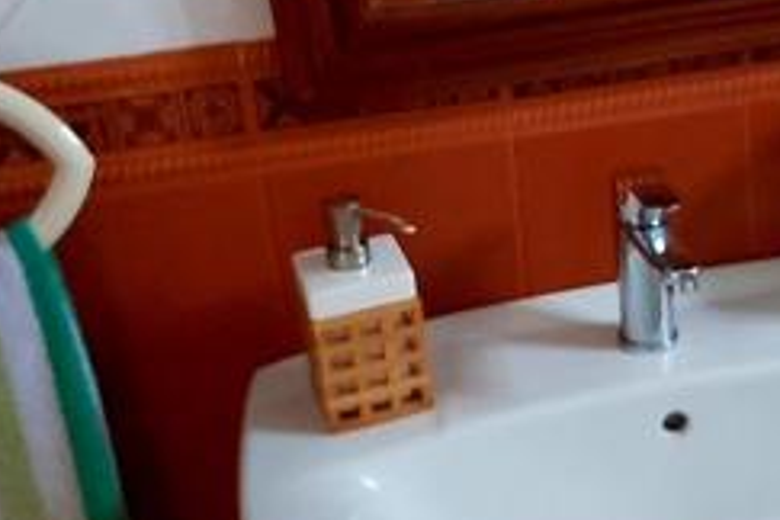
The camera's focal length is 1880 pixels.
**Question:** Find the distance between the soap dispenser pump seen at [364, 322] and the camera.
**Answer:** The depth is 126.4 cm.

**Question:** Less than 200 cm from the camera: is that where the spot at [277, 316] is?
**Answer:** yes

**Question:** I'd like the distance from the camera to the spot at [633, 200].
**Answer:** It's about 130.5 cm away.

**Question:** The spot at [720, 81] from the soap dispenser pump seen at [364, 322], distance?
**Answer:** approx 33.0 cm

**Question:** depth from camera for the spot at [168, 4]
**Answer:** Roughly 129.4 cm.

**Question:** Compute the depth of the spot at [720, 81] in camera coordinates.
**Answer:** Estimated at 138.8 cm.

